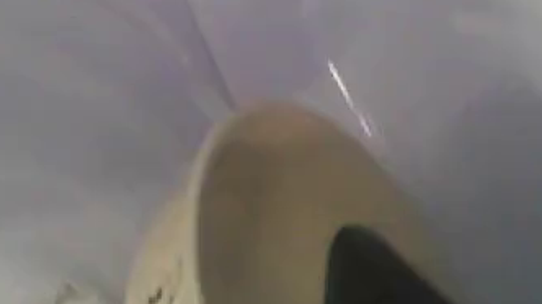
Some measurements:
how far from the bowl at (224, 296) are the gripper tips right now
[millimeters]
The fingertips are 128 millimeters from the bowl at (224, 296).
